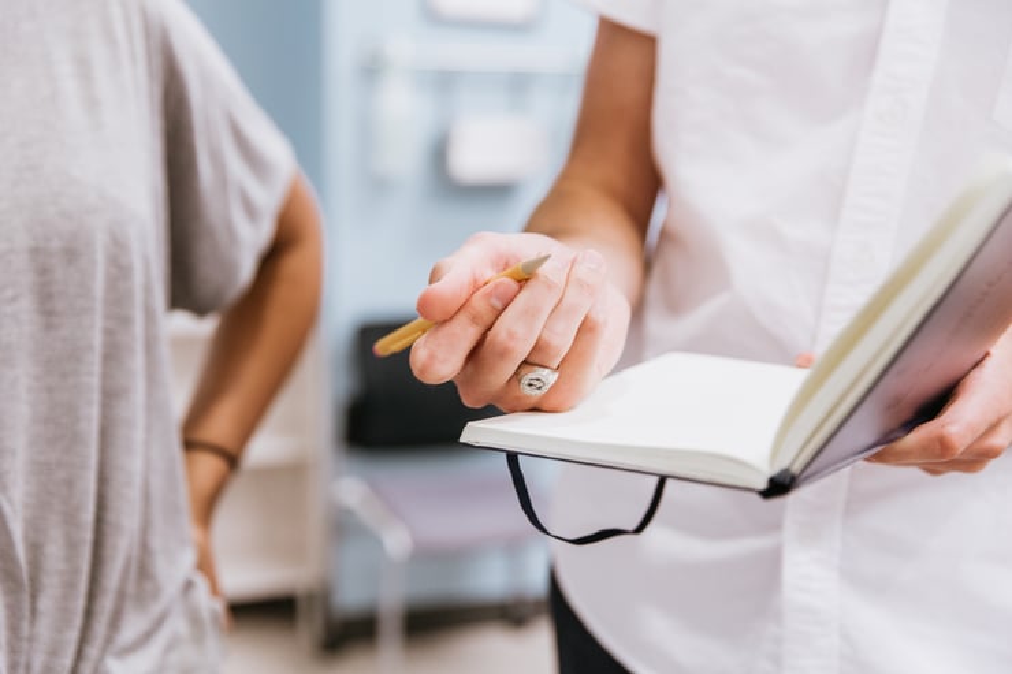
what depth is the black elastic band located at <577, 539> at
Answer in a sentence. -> From where the picture was taken, the black elastic band located at <577, 539> is about 74.8 cm away.
